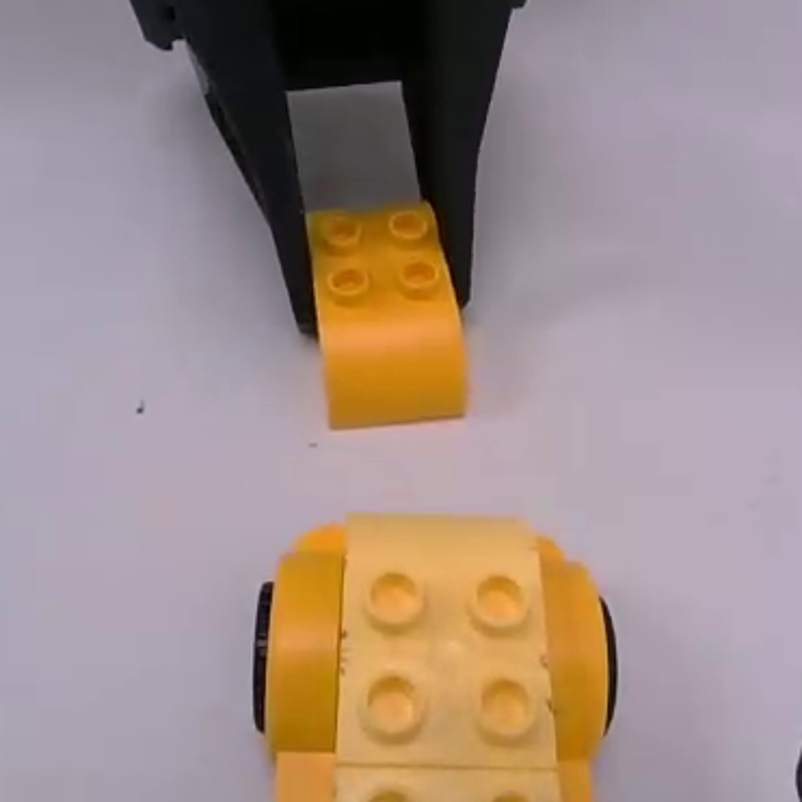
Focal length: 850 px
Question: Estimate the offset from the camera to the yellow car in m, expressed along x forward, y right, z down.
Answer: (0.127, 0.008, 0.033)

